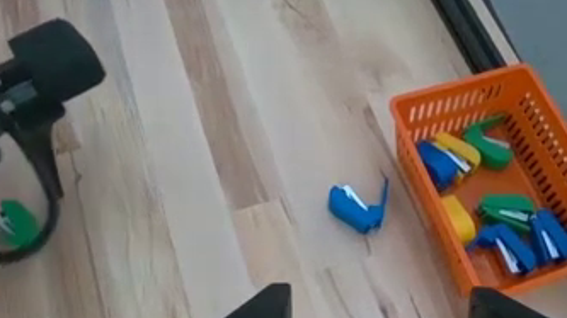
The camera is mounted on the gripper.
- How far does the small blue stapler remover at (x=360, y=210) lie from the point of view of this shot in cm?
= 38.3
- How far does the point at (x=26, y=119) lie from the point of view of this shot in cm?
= 33.8
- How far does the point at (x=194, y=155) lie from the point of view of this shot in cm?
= 42.6
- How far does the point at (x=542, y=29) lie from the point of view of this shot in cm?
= 162.2
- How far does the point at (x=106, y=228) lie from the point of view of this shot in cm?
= 39.7
